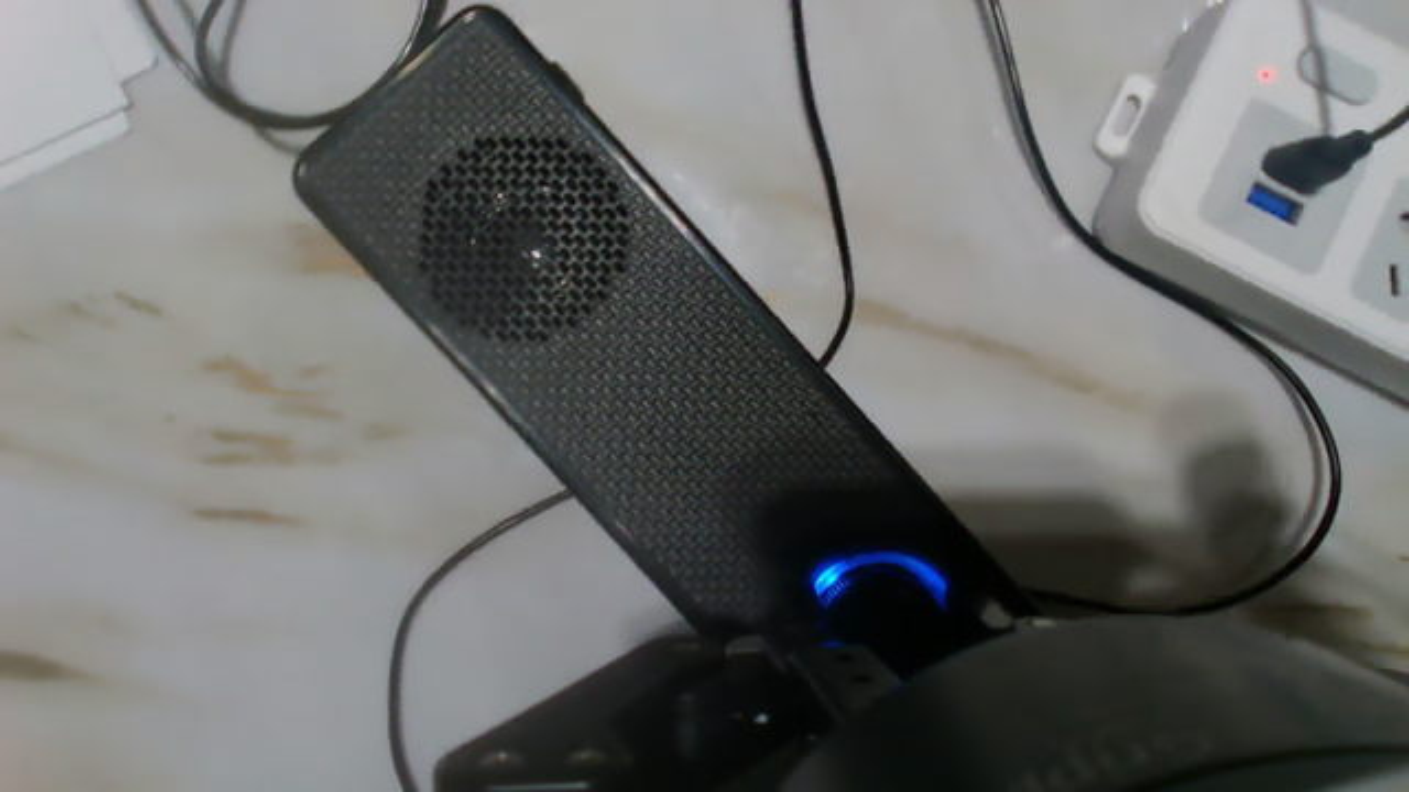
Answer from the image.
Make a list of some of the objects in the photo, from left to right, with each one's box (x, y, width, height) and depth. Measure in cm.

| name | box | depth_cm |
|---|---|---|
| white paper sheet | [0, 0, 128, 163] | 26.6 |
| white paper sheet | [0, 112, 130, 77] | 26.6 |
| black cable | [136, 0, 309, 130] | 26.7 |
| black speaker | [295, 7, 738, 631] | 22.0 |
| white power strip | [1096, 0, 313, 400] | 24.2 |
| black usb plug | [1261, 130, 113, 66] | 23.2 |

